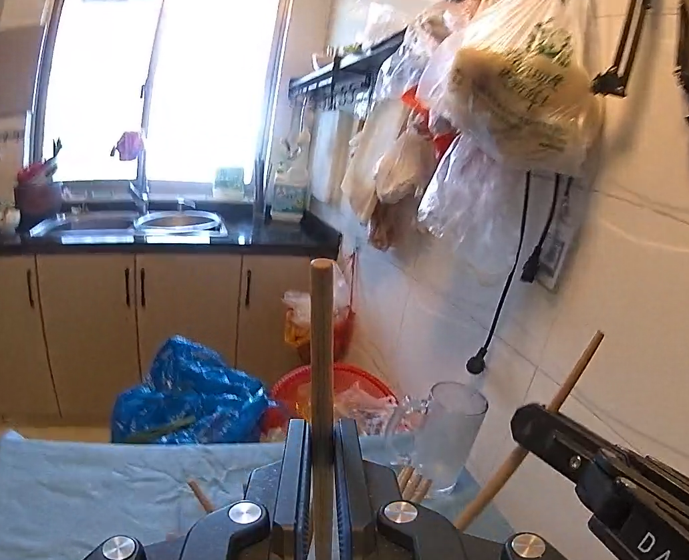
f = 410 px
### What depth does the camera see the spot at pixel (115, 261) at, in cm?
That's 122.0 centimetres.

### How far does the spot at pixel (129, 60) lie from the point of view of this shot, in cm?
Roughly 153.3 centimetres.

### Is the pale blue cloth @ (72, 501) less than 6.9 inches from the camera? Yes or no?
no

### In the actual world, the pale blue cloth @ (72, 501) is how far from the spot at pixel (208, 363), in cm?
~52.0 centimetres

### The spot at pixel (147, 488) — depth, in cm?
I'd say 42.6 centimetres.

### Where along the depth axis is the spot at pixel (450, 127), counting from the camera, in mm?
The spot at pixel (450, 127) sits about 708 millimetres away.

